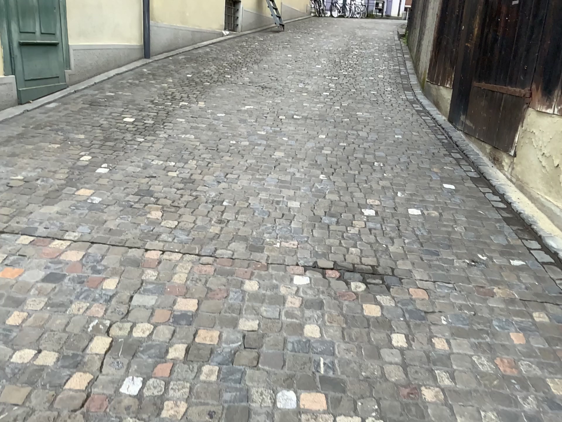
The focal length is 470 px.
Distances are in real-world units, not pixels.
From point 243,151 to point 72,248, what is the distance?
6.68 ft

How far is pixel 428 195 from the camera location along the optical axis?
3746 millimetres

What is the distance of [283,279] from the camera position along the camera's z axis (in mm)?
2502

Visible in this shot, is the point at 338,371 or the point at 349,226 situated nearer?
the point at 338,371

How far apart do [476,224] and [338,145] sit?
173 centimetres

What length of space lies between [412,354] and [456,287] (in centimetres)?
67

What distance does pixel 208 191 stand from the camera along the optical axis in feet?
11.3

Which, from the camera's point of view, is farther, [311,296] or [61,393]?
[311,296]

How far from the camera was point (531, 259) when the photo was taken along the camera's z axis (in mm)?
2922

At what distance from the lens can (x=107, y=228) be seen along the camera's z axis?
2842 mm

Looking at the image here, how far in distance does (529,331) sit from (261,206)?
5.91 feet

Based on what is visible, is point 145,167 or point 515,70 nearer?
point 145,167

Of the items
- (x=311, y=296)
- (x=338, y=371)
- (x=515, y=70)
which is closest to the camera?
(x=338, y=371)

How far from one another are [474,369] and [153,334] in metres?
1.40

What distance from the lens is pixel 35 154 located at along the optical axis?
3.94 metres

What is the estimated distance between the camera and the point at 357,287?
250cm

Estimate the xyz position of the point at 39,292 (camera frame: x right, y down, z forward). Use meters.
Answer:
(-1.15, 0.39, 2.27)

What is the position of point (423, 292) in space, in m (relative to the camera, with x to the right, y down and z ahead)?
(0.79, 0.44, 2.51)

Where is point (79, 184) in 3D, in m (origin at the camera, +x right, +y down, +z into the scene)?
(-1.42, -0.19, 3.37)

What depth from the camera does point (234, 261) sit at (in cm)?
262

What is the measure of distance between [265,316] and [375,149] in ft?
9.40

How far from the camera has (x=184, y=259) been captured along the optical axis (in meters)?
2.59

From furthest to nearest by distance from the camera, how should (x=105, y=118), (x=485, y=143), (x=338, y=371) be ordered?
(x=105, y=118) → (x=485, y=143) → (x=338, y=371)
